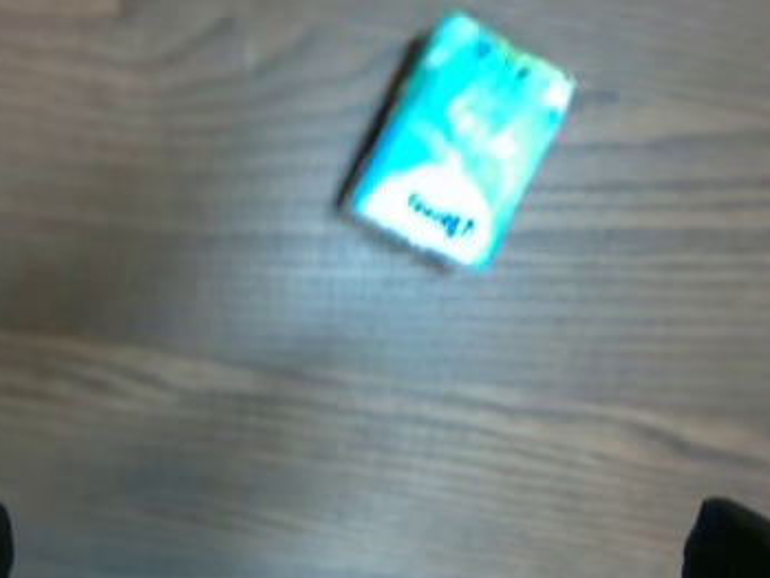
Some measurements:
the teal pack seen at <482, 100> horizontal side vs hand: Right
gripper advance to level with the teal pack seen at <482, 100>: 17 centimetres
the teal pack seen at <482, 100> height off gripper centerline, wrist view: 2 centimetres up
